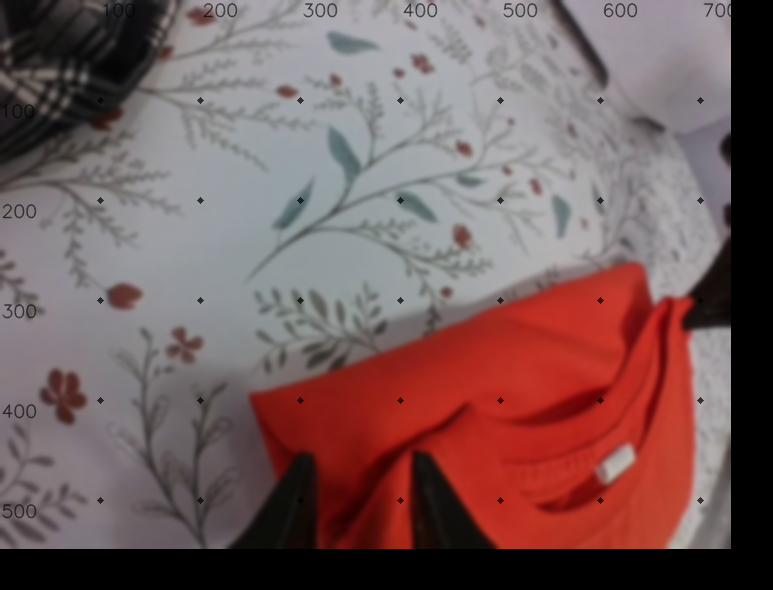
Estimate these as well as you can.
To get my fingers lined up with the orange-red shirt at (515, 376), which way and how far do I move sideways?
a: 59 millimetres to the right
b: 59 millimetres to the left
a: 59 millimetres to the right

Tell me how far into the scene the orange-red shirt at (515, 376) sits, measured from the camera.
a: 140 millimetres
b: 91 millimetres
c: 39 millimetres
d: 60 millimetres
a: 140 millimetres

